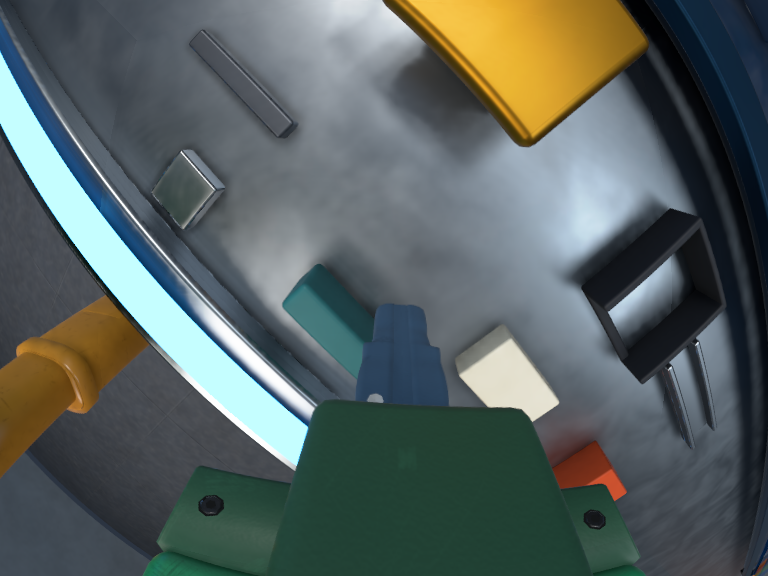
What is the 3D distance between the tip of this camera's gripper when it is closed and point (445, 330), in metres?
0.071

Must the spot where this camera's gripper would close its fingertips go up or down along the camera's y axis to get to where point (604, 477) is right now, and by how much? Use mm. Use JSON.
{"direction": "down", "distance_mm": 138}

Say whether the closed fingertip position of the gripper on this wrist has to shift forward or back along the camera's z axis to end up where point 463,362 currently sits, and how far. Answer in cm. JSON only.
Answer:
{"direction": "forward", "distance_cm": 5.5}

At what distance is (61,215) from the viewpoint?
0.174 m

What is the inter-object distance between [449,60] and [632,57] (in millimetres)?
84

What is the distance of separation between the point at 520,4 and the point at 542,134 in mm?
56

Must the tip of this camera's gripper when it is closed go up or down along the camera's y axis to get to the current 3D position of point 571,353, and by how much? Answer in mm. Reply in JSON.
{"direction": "down", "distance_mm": 31}

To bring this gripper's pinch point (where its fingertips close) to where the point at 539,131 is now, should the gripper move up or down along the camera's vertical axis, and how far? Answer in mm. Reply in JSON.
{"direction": "up", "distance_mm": 77}

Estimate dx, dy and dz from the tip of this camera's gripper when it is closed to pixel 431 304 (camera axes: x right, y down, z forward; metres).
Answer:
(0.022, -0.005, 0.056)

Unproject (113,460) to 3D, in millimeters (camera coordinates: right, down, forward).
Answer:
(-1638, 1045, 1620)

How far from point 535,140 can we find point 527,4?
5.8 centimetres

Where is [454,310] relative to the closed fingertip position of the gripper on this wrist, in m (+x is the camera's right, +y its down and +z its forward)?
(0.037, -0.001, 0.057)

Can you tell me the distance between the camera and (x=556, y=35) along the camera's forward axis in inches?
4.36

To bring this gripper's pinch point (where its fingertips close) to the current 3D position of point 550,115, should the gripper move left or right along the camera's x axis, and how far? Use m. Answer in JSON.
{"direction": "right", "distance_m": 0.059}

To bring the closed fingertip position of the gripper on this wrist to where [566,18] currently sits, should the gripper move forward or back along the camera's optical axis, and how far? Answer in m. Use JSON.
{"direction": "back", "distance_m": 0.060}

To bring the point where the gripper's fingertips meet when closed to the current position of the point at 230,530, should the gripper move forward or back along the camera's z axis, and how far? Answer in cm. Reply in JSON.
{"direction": "back", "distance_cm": 12.2}

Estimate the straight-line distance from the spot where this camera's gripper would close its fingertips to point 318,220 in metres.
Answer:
0.081

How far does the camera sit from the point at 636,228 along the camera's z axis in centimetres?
20.0

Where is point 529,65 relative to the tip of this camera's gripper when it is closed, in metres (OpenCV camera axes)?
(0.050, -0.102, -0.051)

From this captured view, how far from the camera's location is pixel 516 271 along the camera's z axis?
214 millimetres
